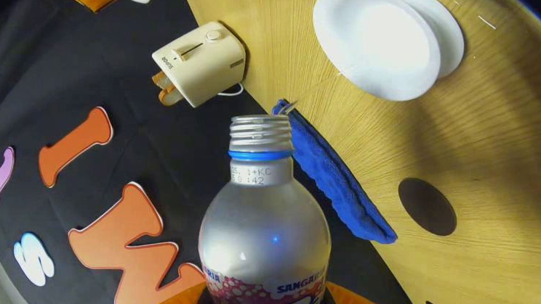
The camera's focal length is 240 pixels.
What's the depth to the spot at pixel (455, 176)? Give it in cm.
18.9
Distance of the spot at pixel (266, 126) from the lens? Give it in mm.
90
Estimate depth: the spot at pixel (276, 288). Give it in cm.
7.6
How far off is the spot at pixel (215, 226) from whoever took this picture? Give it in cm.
8.7
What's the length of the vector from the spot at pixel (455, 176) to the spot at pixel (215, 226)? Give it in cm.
24.2
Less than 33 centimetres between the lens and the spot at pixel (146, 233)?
No
